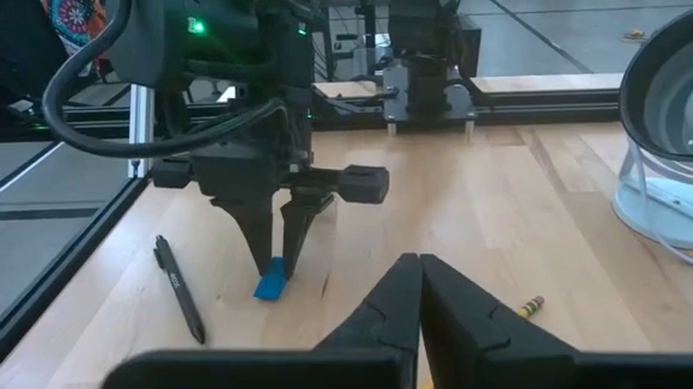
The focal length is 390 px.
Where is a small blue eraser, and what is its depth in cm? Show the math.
Location: (269, 287)
Edges: (264, 299), (283, 261)
Size in the image = sqrt((283 - 264)^2 + (299 - 261)^2) = 42 px
True size ≈ 3.7 cm
Depth = focal length * true size / size in the image = 390 * 3.7 / 42 = 34.4 cm
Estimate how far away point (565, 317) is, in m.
0.291
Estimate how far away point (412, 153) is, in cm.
49.4
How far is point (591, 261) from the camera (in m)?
0.336
